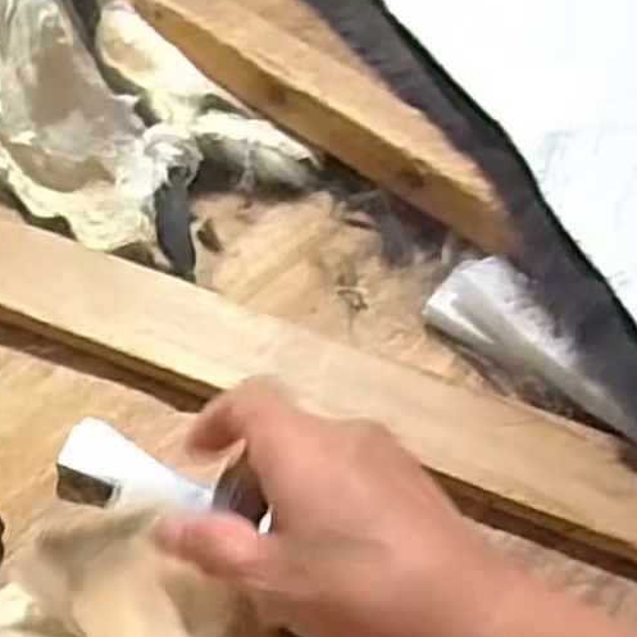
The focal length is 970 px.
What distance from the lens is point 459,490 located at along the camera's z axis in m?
0.378

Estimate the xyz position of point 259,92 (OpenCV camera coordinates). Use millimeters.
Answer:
(-29, -103, 471)

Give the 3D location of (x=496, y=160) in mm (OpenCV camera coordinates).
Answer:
(72, -63, 430)

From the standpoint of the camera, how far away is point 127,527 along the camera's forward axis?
329mm

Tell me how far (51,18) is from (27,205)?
0.268ft

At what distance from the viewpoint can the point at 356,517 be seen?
263mm

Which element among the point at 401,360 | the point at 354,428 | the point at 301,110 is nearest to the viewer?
the point at 354,428

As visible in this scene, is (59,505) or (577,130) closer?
(59,505)

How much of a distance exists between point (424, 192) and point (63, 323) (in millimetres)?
169

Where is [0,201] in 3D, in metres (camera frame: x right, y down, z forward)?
(-0.150, -0.055, 0.455)

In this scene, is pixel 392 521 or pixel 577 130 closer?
pixel 392 521

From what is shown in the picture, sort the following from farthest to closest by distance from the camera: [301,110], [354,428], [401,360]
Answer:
[301,110] → [401,360] → [354,428]

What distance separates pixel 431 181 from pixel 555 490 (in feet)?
0.483

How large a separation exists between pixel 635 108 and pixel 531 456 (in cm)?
16.6

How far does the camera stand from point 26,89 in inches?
17.58

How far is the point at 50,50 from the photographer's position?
16.97 inches

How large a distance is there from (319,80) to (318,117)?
0.018 metres

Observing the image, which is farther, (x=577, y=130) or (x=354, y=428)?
(x=577, y=130)

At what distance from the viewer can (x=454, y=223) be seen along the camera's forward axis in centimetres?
44.4

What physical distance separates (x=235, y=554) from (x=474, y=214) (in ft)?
0.684

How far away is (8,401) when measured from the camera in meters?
0.387

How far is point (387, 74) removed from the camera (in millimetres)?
470

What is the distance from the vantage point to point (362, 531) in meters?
0.261
